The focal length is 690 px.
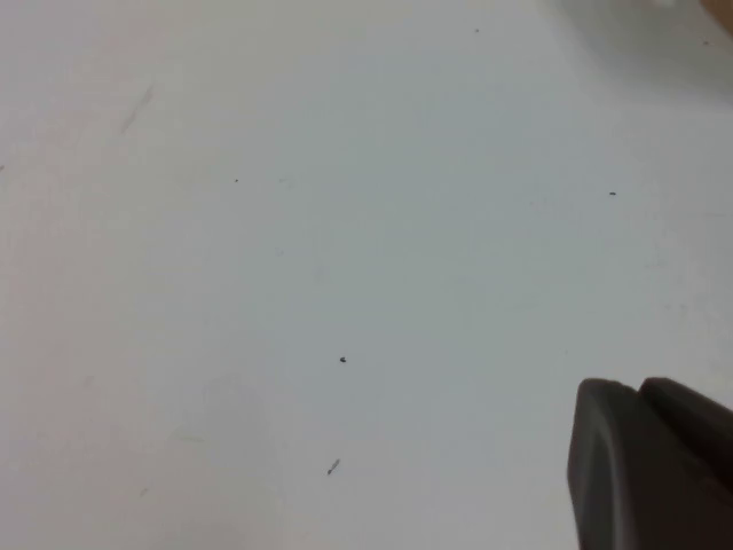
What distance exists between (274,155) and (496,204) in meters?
0.130

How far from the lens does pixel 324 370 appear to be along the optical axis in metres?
0.327

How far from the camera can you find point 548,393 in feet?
1.039

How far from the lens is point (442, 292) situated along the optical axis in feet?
1.140

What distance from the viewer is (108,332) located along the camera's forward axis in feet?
1.128

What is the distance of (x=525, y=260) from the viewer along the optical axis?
14.02 inches

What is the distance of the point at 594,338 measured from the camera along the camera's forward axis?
1.087 ft

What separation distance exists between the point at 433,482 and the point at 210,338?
127 mm

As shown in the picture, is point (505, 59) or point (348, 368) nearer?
point (348, 368)

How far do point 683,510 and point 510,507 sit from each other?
22.4cm

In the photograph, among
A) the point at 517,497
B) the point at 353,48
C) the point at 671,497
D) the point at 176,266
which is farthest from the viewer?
the point at 353,48

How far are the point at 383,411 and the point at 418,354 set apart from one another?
3.4 cm

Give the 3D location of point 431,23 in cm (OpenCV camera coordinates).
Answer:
(4.5, -17.7, 46.3)

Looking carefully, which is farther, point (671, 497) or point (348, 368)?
point (348, 368)

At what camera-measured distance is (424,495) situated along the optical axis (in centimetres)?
29.2

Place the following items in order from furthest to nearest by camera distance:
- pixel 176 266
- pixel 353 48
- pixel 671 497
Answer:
pixel 353 48 > pixel 176 266 > pixel 671 497

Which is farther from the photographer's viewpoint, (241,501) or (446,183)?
(446,183)

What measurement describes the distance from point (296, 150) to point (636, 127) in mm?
198

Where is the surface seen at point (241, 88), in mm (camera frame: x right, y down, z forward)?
(-75, -125, 433)

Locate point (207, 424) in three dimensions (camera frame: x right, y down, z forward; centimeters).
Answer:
(-7.0, 6.1, 31.5)

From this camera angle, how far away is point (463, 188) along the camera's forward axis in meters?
0.384

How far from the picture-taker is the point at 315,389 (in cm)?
32.3

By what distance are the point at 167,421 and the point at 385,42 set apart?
0.912 ft
